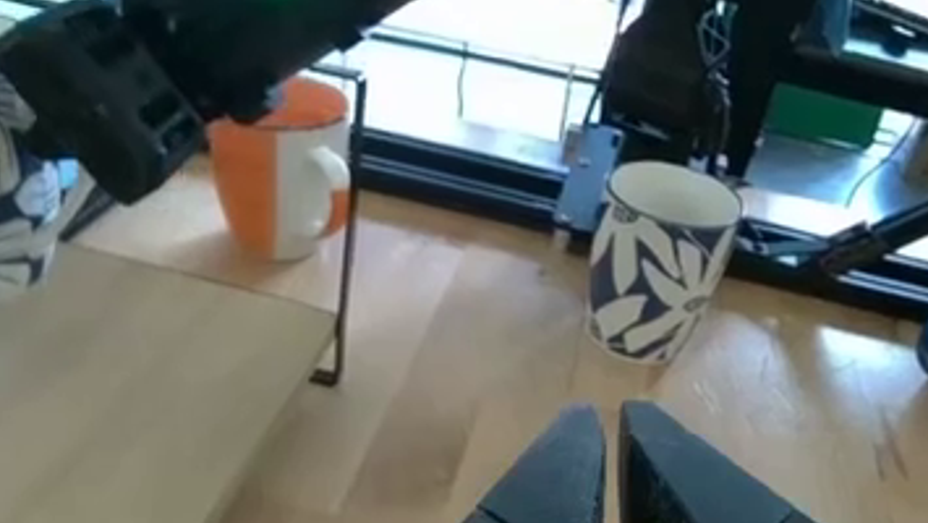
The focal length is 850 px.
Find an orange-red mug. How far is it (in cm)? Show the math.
Location: (281, 173)
Opposite edges: (213, 168), (348, 168)
Size in pixels = 348 - 213 = 135 px
Physical size ≈ 8.6 cm
Depth = focal length * physical size / size in pixels = 850 * 8.6 / 135 = 54.1 cm
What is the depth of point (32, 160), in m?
0.340
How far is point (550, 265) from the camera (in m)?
0.622
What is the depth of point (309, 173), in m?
0.514
